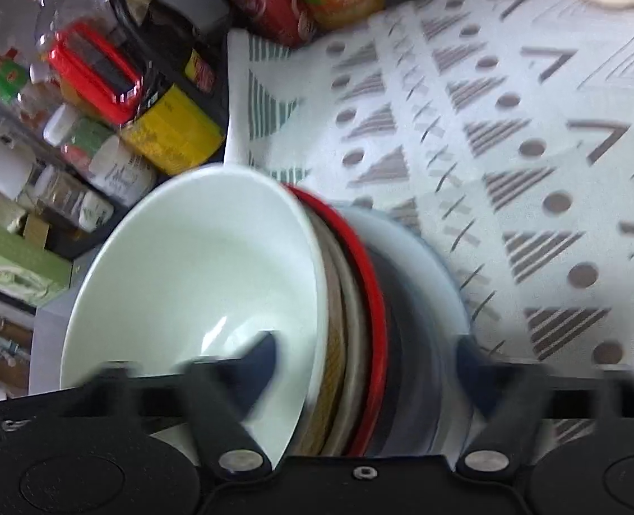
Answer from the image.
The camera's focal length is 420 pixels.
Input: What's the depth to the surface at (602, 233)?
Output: ~192 mm
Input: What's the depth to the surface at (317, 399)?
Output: ~96 mm
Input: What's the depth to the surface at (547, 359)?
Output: ~187 mm
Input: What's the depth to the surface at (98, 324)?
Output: ~177 mm
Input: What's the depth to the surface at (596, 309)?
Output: ~182 mm
